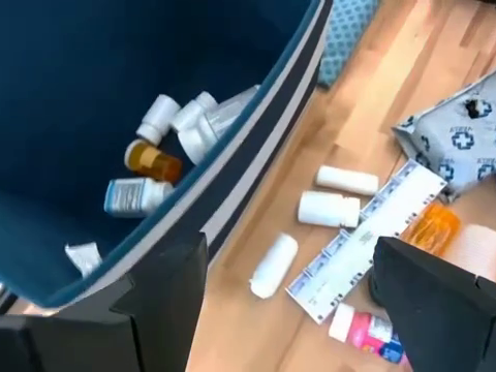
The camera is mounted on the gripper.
Please estimate the real-world length of the white bottle at (273, 264), taking its longest visible dimension.
=> 82 millimeters
Please work out how wide the white bottle at (273, 264) is.
=> 32 millimeters
How far away from the viewer does the white bottle at (273, 264) sit?
=> 403 millimeters
